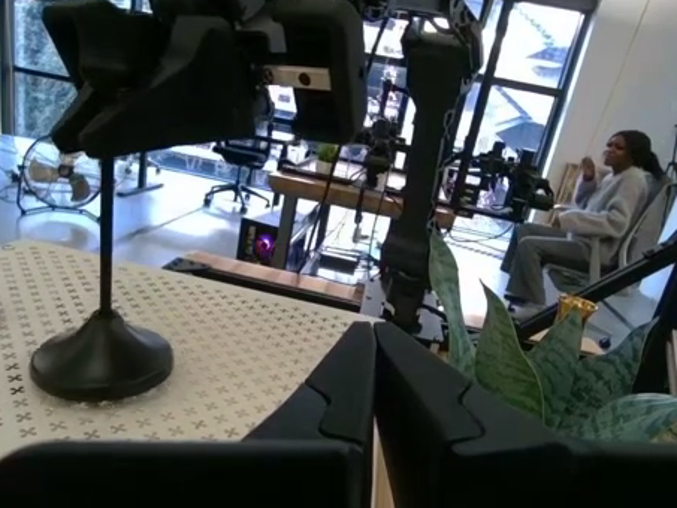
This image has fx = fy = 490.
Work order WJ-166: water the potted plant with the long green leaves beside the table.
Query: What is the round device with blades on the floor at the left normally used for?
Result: Blowing air to cool a room
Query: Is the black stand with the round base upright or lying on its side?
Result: The black stand is upright on its base.
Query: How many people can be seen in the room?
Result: One person
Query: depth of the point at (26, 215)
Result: 3.52m
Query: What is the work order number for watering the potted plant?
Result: The work order number is WJ-166.
